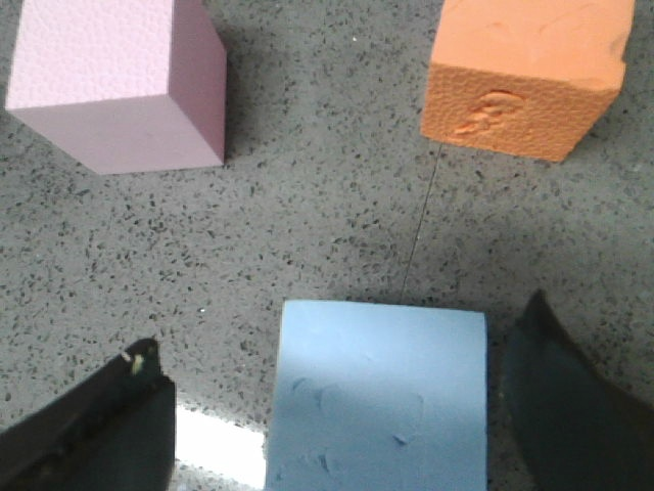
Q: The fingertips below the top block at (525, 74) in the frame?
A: Yes.
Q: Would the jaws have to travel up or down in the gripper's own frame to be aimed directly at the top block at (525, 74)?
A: Up.
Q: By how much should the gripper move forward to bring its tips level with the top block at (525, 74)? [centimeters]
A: 7.3 cm.
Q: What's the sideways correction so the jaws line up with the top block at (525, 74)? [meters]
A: 0.062 m to the right.
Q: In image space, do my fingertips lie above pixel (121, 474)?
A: Yes.
